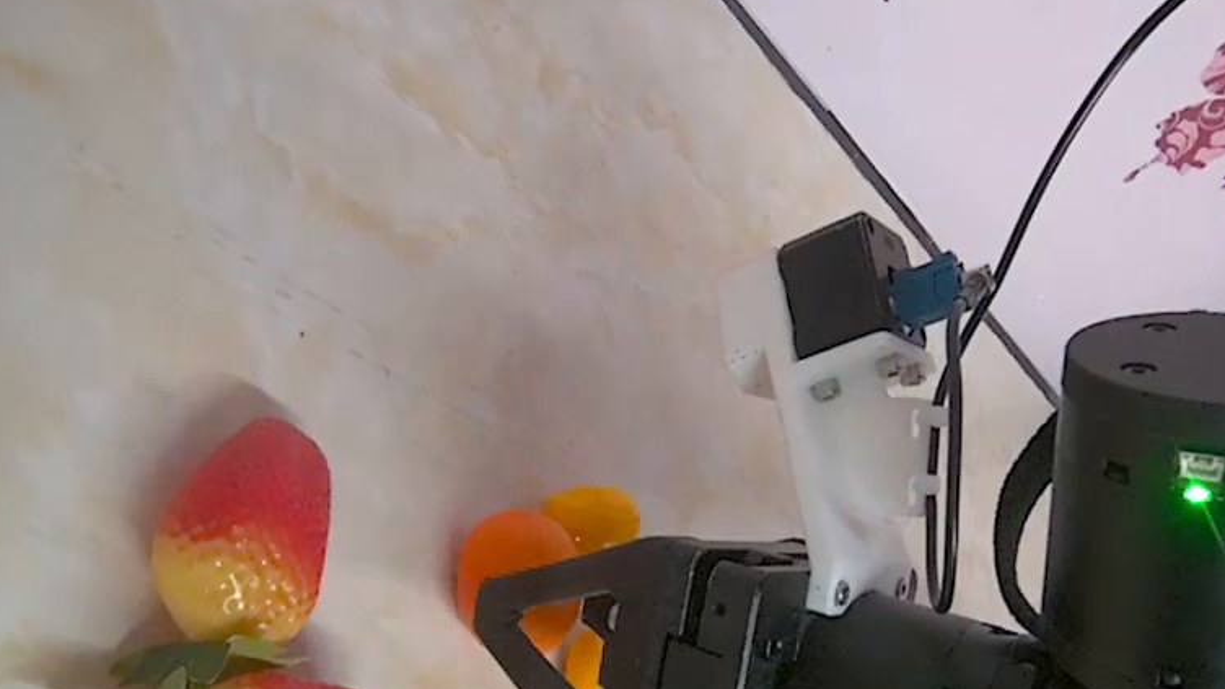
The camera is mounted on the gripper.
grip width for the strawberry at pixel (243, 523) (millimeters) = 37
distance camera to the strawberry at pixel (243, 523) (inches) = 9.8
